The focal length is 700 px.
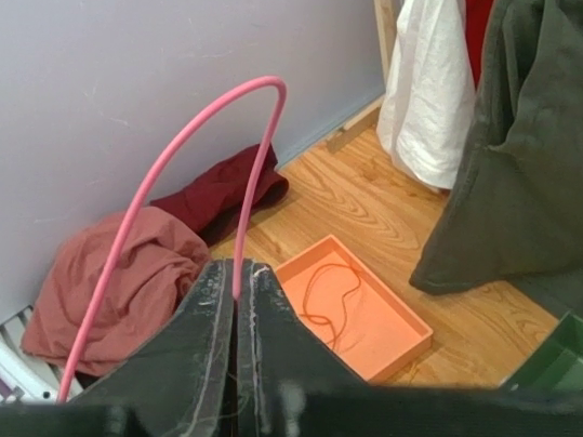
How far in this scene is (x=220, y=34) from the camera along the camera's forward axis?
0.893 meters

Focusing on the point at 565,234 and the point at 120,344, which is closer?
the point at 565,234

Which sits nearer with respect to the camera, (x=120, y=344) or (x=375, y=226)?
(x=120, y=344)

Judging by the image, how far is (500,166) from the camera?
620 millimetres

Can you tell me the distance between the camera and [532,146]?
1.879ft

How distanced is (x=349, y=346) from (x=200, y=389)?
2.382 feet

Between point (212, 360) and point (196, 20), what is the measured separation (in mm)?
822

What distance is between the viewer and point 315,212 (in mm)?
940

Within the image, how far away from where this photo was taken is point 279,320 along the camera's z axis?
0.343 ft

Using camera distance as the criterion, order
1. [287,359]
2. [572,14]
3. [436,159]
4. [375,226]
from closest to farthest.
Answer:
[287,359]
[572,14]
[436,159]
[375,226]

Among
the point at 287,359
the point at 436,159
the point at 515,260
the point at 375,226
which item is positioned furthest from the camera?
the point at 375,226

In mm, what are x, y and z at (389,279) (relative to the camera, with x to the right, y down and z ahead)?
(115, 72, 844)

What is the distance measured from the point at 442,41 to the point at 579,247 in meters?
0.274

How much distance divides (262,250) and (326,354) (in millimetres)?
821

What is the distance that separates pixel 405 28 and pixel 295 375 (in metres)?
0.683

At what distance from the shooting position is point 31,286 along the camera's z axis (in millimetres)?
899

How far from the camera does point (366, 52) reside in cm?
108.4

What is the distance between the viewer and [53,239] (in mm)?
884

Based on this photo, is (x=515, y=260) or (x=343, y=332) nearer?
(x=515, y=260)

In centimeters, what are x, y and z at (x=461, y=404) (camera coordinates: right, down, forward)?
(0.8, 0.9, 3.5)

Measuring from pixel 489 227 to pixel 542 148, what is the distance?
0.131 metres

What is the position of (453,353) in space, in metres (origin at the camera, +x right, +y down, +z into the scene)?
(0.171, 0.143, 0.767)

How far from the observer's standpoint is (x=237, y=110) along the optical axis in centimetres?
97.5
